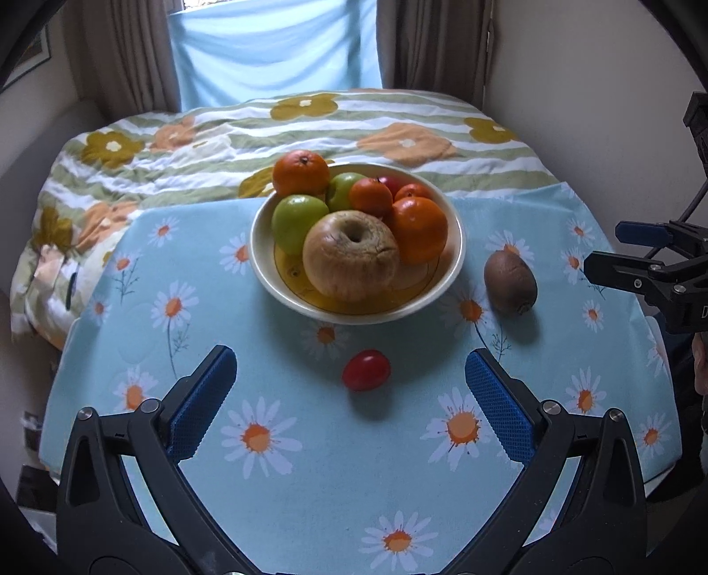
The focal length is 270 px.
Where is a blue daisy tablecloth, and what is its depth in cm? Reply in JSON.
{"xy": [310, 465], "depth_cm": 15.6}
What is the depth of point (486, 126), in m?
0.832
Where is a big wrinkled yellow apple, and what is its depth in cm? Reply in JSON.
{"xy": [352, 257], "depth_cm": 17.8}
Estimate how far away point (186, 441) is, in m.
0.061
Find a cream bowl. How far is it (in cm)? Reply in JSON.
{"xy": [460, 248], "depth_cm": 22.4}
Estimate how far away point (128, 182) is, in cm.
70.2
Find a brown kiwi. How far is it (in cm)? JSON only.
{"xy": [509, 283], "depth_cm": 20.6}
